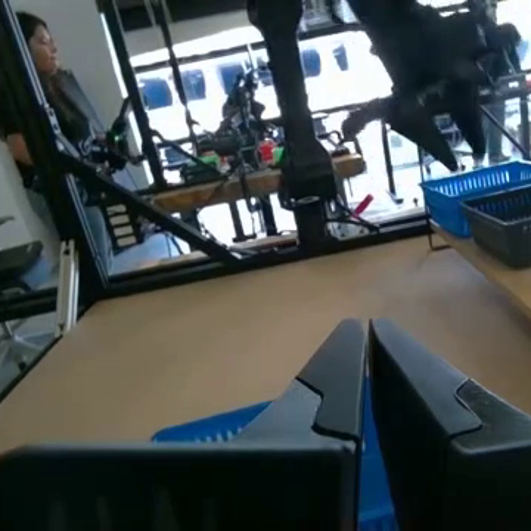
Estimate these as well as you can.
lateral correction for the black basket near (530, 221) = Right by 16.8 centimeters
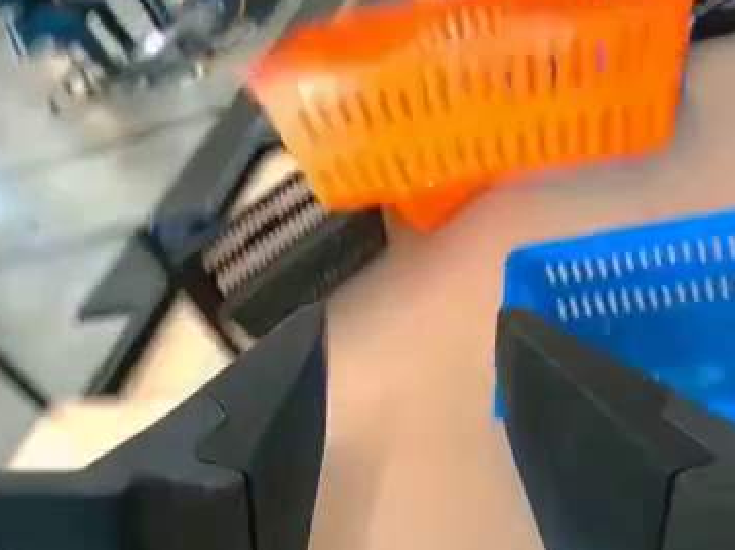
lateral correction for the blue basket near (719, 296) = Right by 18.4 centimeters
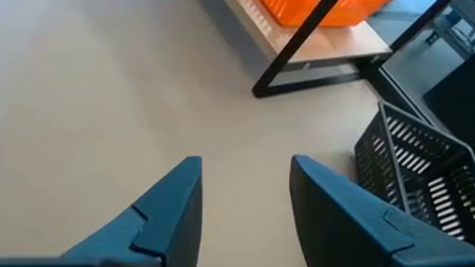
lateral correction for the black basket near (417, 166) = Right by 17.6 centimeters
